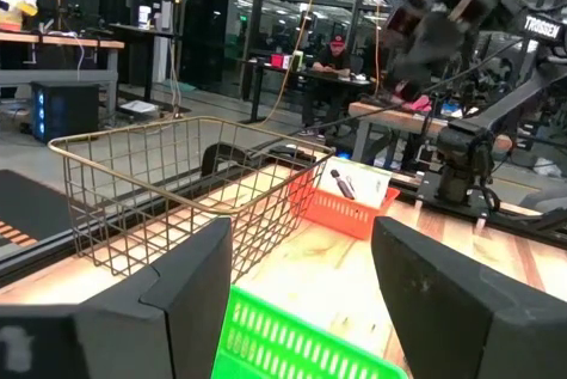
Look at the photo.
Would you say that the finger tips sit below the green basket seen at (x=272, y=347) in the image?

no

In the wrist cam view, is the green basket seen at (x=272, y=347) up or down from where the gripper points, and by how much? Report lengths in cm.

17.2 cm down

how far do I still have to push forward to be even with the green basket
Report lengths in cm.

~13.1 cm

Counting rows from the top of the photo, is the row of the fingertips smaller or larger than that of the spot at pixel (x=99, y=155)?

larger

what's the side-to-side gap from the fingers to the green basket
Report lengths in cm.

0.9 cm to the left

